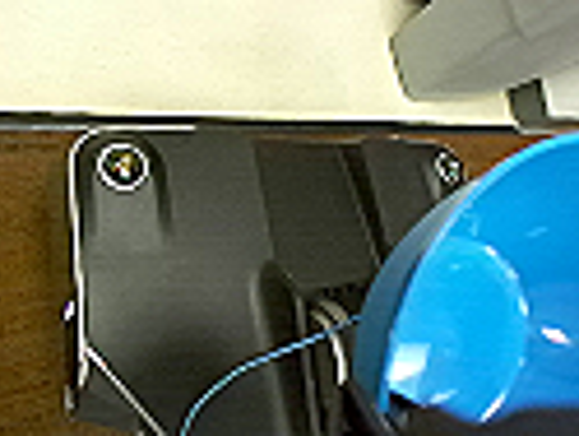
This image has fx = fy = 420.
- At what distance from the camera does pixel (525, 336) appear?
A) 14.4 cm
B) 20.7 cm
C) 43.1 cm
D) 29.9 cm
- B)
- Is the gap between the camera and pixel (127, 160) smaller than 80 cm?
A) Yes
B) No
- A)
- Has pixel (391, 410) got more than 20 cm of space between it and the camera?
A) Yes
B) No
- B)
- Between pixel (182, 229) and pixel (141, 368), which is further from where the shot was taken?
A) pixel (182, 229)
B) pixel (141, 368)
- A)
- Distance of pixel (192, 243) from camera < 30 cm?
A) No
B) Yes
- A)
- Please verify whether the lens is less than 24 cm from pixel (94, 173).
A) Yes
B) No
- B)
